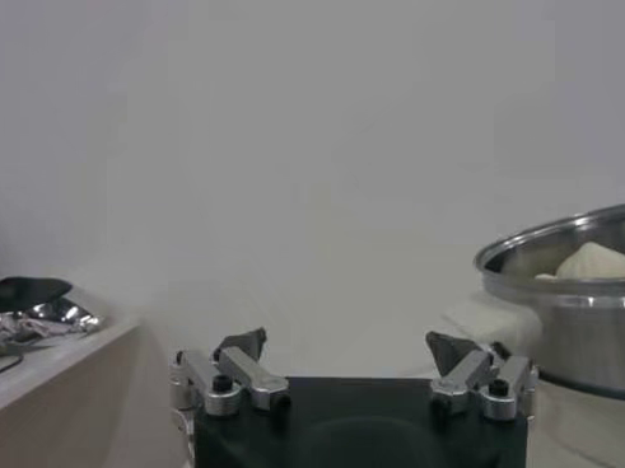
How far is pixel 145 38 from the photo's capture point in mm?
654

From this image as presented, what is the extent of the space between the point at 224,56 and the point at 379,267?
0.400m

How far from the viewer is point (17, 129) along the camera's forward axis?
687 mm

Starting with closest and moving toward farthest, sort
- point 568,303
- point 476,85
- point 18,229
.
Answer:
1. point 568,303
2. point 476,85
3. point 18,229

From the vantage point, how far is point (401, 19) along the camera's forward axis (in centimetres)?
61.4

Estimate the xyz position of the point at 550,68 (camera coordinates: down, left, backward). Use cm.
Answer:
(-24.7, -35.4, -60.2)

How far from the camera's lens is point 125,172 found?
671 millimetres

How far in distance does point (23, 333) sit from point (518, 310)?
65.5 centimetres

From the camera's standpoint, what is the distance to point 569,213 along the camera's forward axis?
0.617m

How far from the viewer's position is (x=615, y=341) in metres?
0.224

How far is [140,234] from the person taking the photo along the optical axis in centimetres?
67.6

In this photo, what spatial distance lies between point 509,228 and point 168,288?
541mm

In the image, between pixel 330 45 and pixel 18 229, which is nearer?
pixel 330 45

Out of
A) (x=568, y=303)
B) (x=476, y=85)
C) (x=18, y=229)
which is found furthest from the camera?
(x=18, y=229)

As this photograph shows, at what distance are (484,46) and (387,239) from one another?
1.052ft

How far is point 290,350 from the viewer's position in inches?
26.20

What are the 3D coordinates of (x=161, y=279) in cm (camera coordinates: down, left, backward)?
(7.2, 24.0, -67.8)

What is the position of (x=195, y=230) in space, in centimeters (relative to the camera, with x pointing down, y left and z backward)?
(-0.5, 18.3, -66.6)

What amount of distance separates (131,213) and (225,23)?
1.072 ft

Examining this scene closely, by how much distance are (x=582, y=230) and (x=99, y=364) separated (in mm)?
716

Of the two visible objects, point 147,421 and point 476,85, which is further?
point 147,421

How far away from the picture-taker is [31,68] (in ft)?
2.224

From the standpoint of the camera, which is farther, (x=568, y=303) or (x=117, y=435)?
(x=117, y=435)
